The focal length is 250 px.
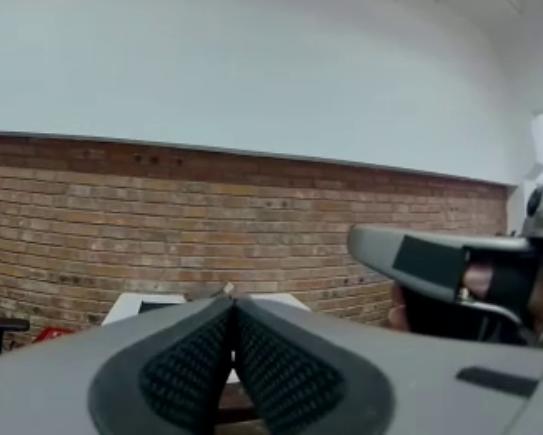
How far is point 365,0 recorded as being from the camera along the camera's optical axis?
4.421 feet

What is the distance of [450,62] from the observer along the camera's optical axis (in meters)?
1.664

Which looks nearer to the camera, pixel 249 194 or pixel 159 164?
pixel 159 164

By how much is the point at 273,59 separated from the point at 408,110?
93.4 centimetres

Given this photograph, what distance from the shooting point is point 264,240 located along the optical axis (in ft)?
4.160

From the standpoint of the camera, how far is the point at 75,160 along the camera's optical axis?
933 millimetres

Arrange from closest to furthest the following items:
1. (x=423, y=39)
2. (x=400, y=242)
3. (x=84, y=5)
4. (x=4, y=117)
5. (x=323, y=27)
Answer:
(x=400, y=242) < (x=4, y=117) < (x=84, y=5) < (x=323, y=27) < (x=423, y=39)

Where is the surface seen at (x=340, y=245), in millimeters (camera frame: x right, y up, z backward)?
(388, -162, -1429)

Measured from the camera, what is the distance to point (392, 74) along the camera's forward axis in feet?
4.591

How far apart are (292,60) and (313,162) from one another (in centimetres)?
55.5

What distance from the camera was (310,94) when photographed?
1.186 metres

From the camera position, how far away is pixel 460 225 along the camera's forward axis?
6.102 ft

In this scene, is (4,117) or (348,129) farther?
(348,129)

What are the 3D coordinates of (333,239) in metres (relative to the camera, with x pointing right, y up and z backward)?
(0.346, -0.123, -1.412)

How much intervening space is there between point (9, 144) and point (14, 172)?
15.3cm

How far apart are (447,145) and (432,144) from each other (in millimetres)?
183

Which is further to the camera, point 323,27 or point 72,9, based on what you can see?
point 323,27

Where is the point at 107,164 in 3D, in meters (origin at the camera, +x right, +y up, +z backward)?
(-0.754, 0.230, -0.988)

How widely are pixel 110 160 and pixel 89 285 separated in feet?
1.972

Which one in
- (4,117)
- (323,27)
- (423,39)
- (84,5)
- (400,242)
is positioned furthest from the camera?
(423,39)

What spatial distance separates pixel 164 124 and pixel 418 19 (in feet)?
7.041

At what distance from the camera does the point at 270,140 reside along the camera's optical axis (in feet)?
3.662

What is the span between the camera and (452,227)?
1815mm
